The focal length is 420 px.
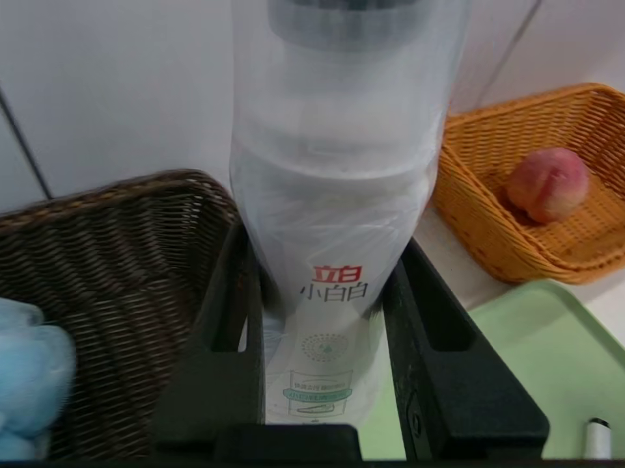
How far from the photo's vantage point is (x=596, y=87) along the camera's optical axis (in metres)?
0.523

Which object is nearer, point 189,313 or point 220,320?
point 220,320

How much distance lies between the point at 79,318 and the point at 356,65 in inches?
12.89

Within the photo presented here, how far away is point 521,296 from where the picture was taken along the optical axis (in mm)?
417

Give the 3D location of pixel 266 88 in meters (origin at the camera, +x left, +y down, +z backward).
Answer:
(0.011, -0.033, -0.095)

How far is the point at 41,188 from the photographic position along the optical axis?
25.6 cm

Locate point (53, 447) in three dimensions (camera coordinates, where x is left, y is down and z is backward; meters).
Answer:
(0.174, 0.144, -0.268)

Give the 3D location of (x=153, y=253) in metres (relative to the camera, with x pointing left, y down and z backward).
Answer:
(0.129, 0.016, -0.333)

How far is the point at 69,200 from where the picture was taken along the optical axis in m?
0.268

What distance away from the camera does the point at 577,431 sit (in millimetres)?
345

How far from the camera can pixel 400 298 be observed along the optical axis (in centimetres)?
11.7

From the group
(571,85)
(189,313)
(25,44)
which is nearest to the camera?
(25,44)

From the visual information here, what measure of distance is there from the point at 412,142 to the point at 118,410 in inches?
11.55

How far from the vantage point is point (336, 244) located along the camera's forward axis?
108 millimetres

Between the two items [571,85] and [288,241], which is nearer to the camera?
[288,241]

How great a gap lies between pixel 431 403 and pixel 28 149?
0.826 ft

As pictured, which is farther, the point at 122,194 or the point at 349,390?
the point at 122,194

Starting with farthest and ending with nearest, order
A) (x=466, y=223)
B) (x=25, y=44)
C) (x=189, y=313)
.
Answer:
(x=466, y=223), (x=189, y=313), (x=25, y=44)

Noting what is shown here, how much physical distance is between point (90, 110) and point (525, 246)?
1.086 feet

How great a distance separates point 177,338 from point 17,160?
17.4 centimetres

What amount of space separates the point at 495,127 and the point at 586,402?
0.911ft

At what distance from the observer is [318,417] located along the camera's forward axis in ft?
0.496

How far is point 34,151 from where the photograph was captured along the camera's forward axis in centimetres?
23.4
